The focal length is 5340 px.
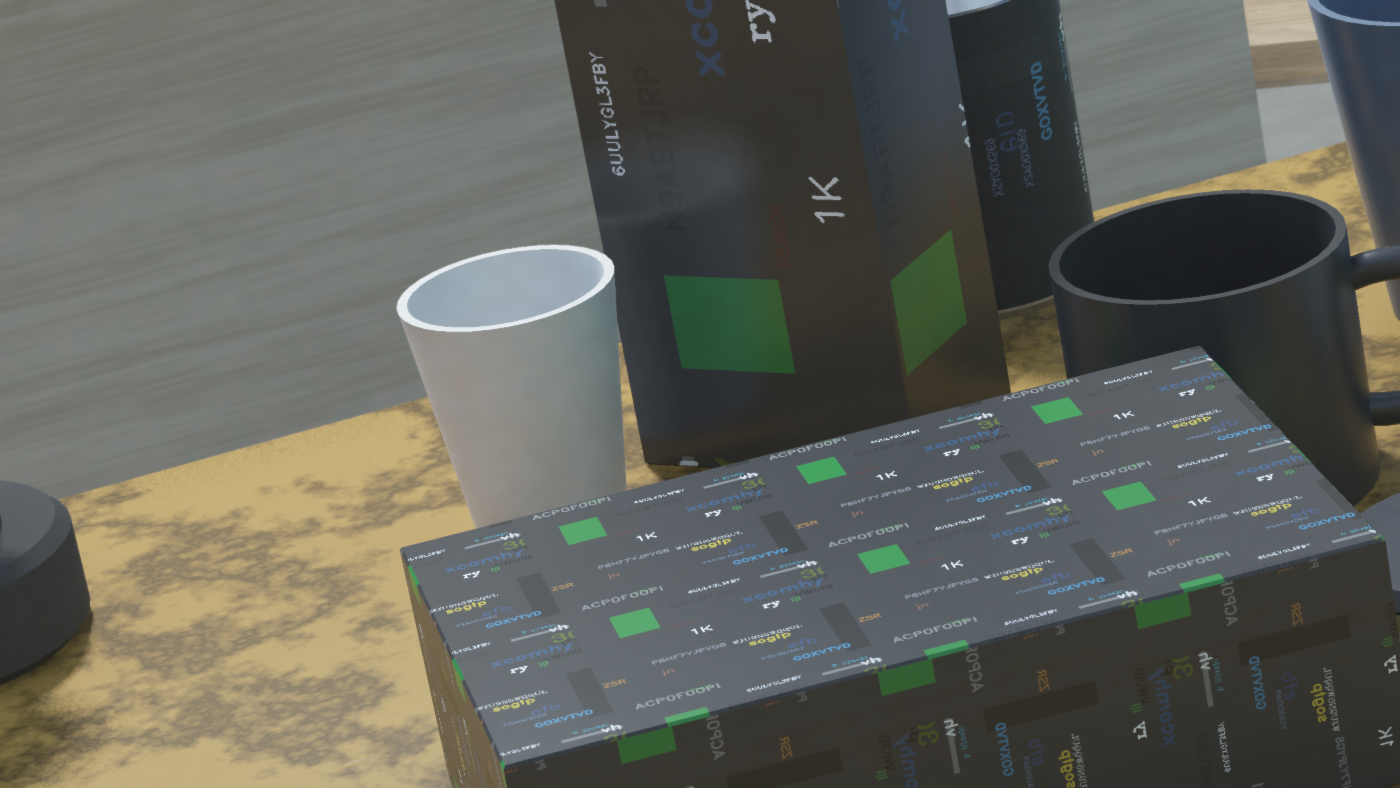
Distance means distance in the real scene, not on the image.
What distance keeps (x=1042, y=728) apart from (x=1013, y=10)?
1.300 feet

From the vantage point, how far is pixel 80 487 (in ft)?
6.606

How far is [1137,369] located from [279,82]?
592 millimetres

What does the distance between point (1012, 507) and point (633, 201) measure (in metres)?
0.252

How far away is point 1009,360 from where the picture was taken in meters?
1.683

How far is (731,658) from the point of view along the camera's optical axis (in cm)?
134.7

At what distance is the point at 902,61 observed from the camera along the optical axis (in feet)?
5.199

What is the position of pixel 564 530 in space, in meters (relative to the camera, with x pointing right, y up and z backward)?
(-0.037, -0.037, -1.442)

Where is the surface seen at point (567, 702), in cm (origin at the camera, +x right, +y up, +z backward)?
(-3.3, -7.7, -134.0)

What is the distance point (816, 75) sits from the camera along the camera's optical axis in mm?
1564

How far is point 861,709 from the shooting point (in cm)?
132.8

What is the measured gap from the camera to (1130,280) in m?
1.576

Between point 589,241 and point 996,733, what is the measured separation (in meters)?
0.728

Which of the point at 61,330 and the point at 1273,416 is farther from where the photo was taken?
the point at 61,330

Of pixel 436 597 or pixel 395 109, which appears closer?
pixel 436 597

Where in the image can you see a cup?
[523, 376]

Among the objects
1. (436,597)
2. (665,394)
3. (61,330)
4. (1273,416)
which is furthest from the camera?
(61,330)

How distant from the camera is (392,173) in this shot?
201.1cm
